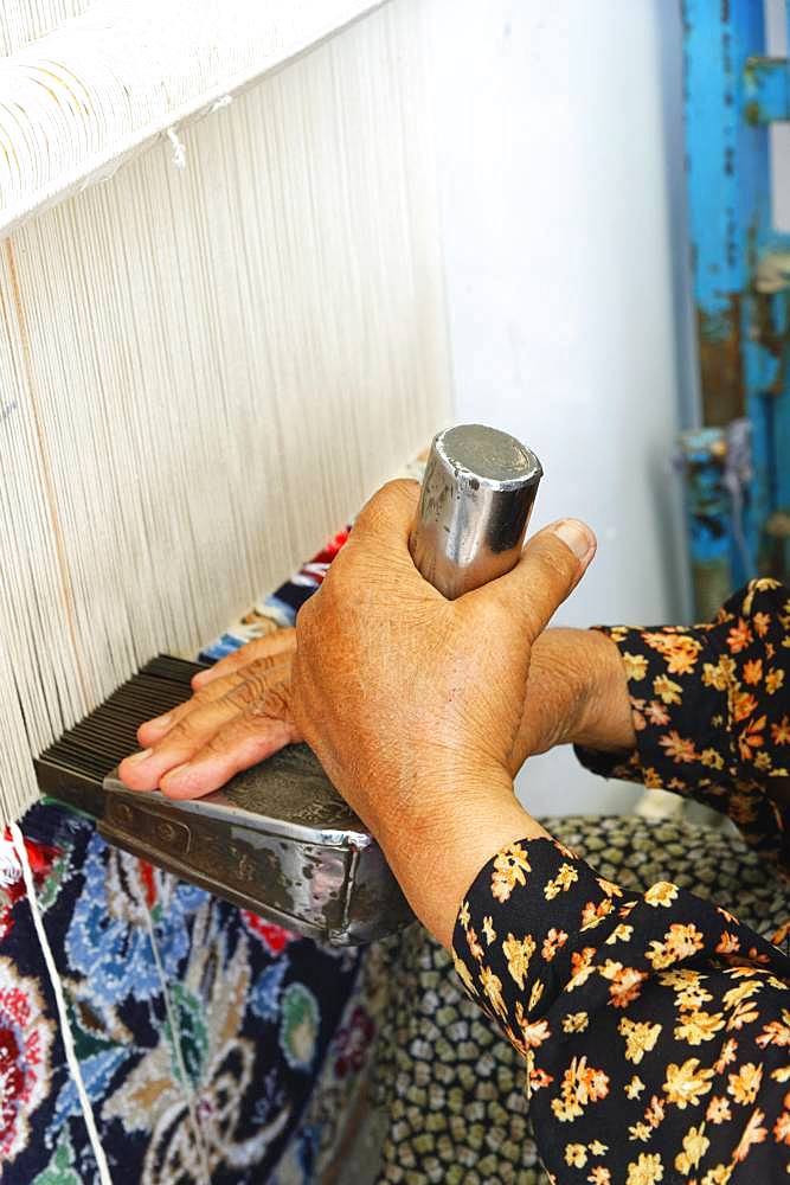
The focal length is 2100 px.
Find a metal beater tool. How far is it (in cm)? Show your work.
Pixel: (291, 790)
Endpoints: (181, 876), (530, 453)
Apparent size = √((530 − 181)² + (876 − 453)²) = 548 px
Actual size ≈ 20.5 cm
Depth = focal length × actual size / apparent size = 2100 × 20.5 / 548 = 78.6 cm
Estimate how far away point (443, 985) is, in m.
1.074
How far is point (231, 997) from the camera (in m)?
0.991
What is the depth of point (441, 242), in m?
1.123
